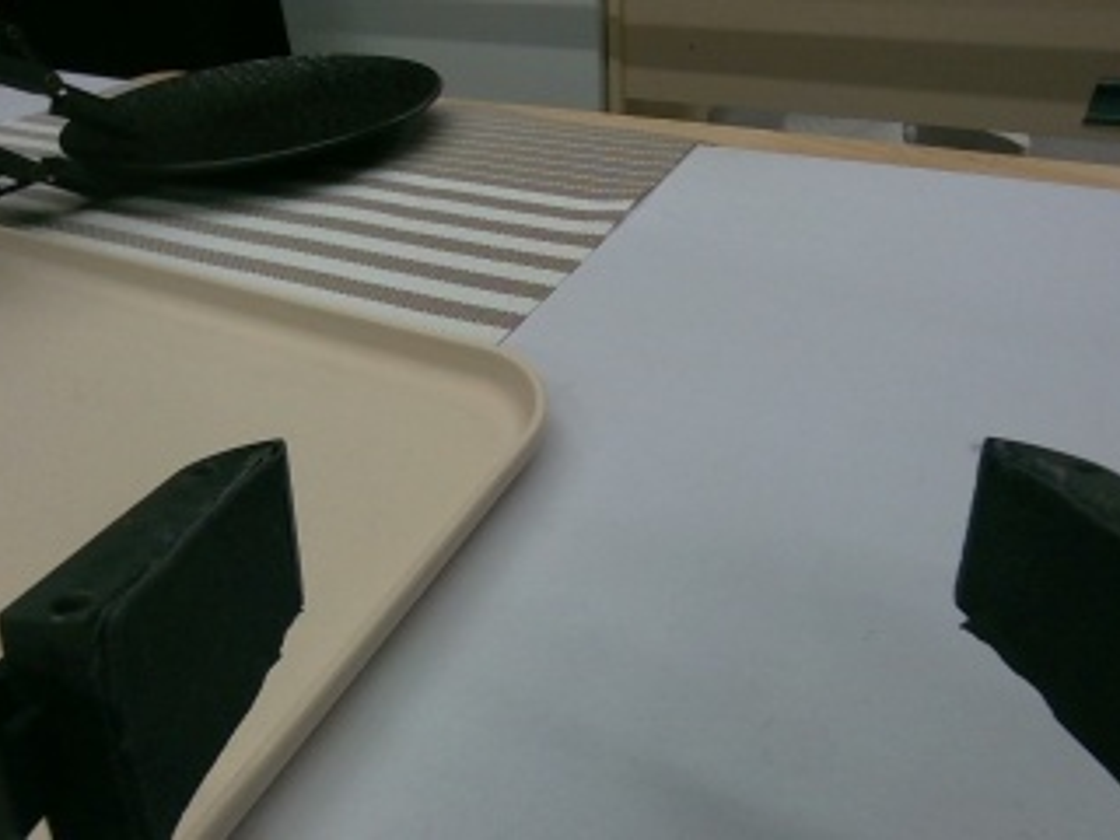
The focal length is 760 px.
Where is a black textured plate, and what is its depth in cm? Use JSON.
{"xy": [260, 113], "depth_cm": 45.6}
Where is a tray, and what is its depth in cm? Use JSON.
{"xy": [47, 369], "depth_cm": 25.6}
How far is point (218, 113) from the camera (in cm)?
45.4
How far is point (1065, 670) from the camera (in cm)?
7.8
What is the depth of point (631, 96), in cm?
144.9
